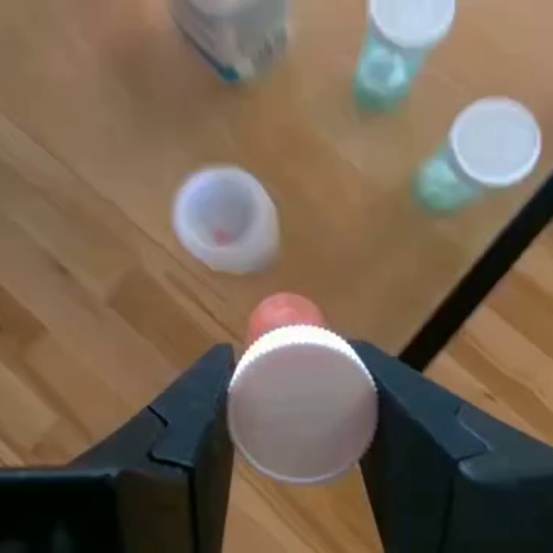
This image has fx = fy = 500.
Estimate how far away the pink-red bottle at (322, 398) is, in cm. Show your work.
True size ≈ 2.5 cm
Endpoints: (235, 371), (377, 415)
Size in pixels = sqrt((377 - 235)^2 + (415 - 371)^2) = 149 px
Depth = focal length * true size / size in pixels = 500 * 2.5 / 149 = 8.4 cm
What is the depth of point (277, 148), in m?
0.218
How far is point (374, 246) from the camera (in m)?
0.212
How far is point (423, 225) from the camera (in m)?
0.211
